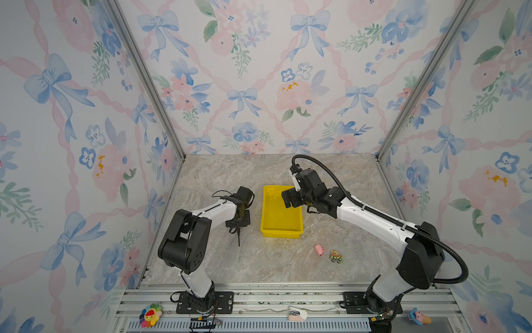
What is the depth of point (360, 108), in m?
1.02
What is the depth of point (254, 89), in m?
0.95
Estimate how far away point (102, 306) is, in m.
0.68
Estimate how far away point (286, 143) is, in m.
1.20
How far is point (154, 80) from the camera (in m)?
0.91
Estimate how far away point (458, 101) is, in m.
0.79
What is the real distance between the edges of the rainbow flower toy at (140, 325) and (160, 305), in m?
0.08
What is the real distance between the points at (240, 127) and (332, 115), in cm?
48.3
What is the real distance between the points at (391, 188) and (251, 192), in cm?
80.3
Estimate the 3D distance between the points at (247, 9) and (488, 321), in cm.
129.7
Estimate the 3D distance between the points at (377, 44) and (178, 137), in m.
1.04
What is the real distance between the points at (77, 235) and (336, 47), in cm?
107.1
